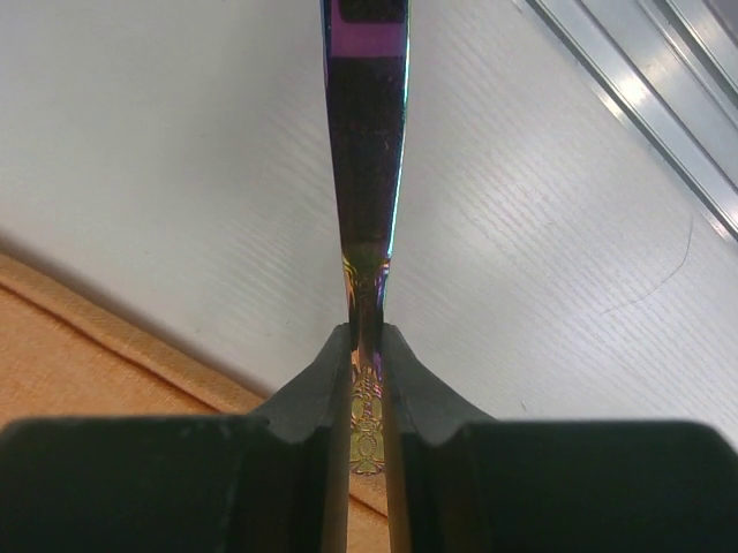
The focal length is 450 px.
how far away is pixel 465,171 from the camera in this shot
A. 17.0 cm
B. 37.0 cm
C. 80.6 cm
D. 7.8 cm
A.
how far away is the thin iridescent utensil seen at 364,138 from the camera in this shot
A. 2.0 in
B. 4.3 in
B.
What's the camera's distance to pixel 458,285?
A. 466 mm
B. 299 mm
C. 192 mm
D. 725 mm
C.
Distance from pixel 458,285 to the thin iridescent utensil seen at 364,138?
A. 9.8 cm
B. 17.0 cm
A.
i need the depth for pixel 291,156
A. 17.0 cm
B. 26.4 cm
A.
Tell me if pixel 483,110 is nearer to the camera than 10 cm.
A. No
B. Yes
A.
